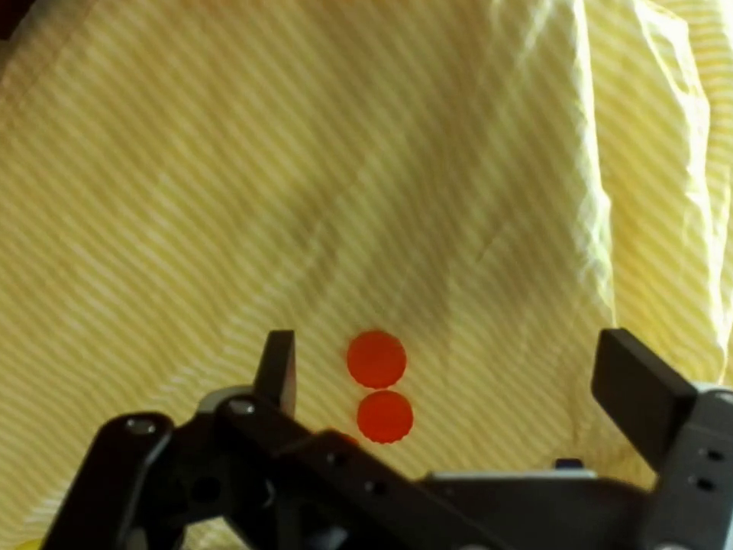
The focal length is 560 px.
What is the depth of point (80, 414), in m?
0.305
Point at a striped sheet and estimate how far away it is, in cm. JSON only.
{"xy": [492, 176], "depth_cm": 25.1}
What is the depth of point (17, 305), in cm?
28.3
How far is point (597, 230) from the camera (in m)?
0.248
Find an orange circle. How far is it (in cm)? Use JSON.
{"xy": [383, 407], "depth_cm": 31.8}
